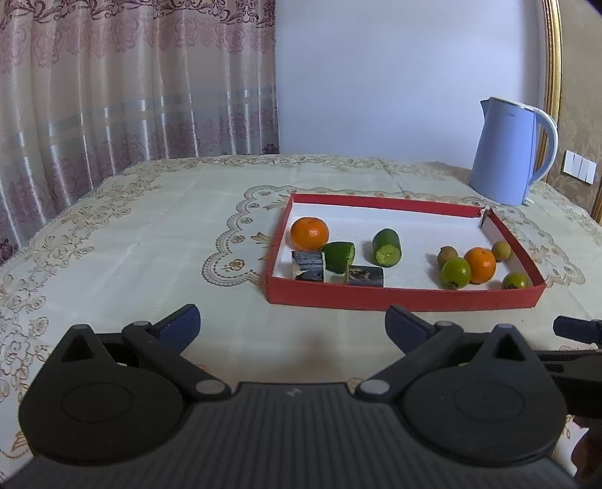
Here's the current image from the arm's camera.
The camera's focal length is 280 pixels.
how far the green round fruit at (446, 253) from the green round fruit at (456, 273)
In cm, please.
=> 3.8 cm
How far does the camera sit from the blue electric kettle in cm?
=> 46.6 cm
